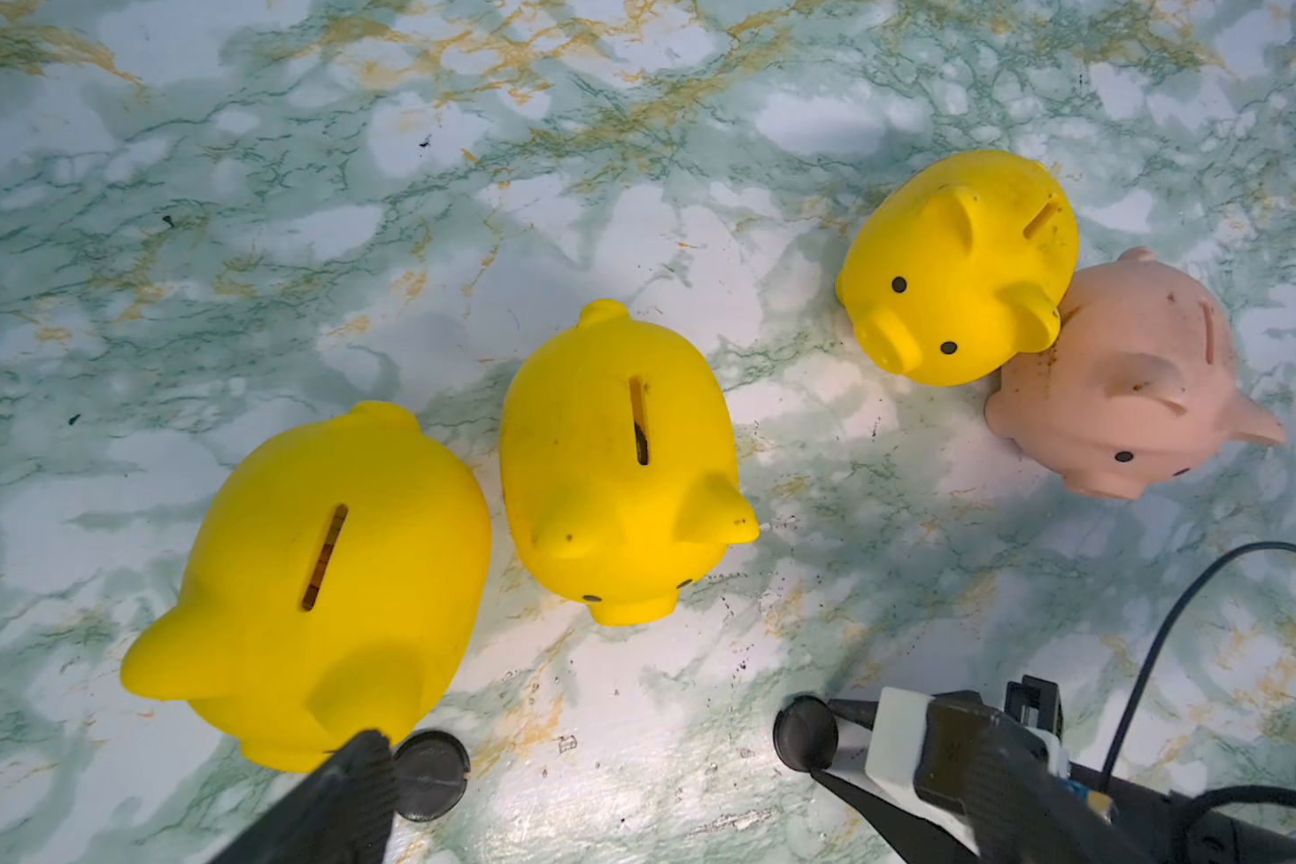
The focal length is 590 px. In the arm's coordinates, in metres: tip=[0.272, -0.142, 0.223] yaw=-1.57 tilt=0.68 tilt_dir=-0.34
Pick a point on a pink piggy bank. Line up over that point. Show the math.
Pink piggy bank: at (1135, 376)
Spot straight below the gripper: (559, 607)
Gap right in the image ≈ 0.251 m
Gap up in the image ≈ 0.100 m
Image right, in the arm's axes = (cos(yaw), sin(yaw)) = (cos(-1.57), sin(-1.57)) = (0.001, -1.000)
Image up, in the arm's axes = (-sin(yaw), cos(yaw)) = (1.000, 0.001)
Move = gap right * image right + gap up * image up = 0.251 * (0.001, -1.000) + 0.100 * (1.000, 0.001) = (0.100, -0.251) m
New position = tip + move = (0.272, -0.142) + (0.100, -0.251) = (0.372, -0.393) m
Distance to move = sqrt(0.100^2 + (-0.251)^2) = 0.270 m
Already lined up (within 0.02 m)? 0.270 >= 0.02, so no
